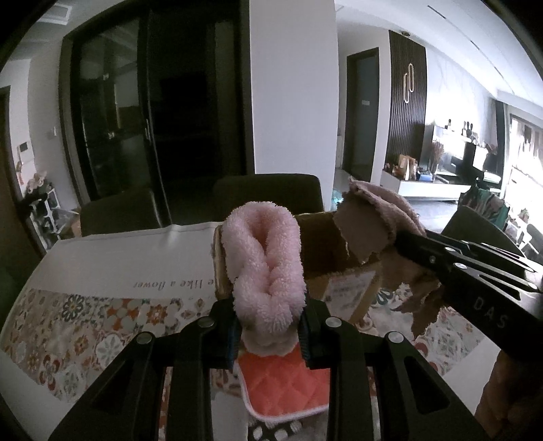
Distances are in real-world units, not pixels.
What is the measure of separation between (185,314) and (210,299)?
6.1 centimetres

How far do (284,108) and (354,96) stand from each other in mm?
2468

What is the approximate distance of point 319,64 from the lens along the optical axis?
3.404 ft

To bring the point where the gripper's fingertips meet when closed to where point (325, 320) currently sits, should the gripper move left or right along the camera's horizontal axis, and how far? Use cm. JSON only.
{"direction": "right", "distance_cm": 2.4}

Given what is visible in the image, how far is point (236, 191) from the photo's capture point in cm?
66.2

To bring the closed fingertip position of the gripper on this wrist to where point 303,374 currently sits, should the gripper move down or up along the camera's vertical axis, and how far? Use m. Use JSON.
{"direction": "down", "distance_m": 0.164}

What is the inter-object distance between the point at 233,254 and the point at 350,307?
0.834 ft

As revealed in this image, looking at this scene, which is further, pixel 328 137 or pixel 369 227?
pixel 328 137

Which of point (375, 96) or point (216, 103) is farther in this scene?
point (375, 96)

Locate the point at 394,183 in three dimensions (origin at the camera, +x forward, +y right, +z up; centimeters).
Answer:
(213.1, 149.9, 56.8)

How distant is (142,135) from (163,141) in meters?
0.18

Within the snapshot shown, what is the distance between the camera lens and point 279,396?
0.20 meters

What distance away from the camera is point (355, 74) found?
2486 mm

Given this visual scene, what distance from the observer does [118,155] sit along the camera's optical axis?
1263 millimetres

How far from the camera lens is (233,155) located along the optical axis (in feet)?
4.77

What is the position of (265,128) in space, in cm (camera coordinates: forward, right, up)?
(125.7, -2.2, 67.3)

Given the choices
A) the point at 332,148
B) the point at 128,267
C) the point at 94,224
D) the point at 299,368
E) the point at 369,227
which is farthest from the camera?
the point at 332,148

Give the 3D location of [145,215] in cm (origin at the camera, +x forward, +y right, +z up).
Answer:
(63.8, -43.5, 5.2)

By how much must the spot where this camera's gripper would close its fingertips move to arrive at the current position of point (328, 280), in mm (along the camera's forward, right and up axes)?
(106, 70, -24)

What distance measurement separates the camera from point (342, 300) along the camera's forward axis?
0.890ft

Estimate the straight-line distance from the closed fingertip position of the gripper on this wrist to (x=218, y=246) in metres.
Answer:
0.18

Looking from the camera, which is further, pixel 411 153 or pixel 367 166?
pixel 367 166

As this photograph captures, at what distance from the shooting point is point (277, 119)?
4.040 feet

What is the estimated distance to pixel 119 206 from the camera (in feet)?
2.01

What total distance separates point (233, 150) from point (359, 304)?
1.40 metres

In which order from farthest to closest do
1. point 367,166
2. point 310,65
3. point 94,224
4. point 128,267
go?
point 367,166 → point 310,65 → point 94,224 → point 128,267

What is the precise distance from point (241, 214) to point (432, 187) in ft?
9.84
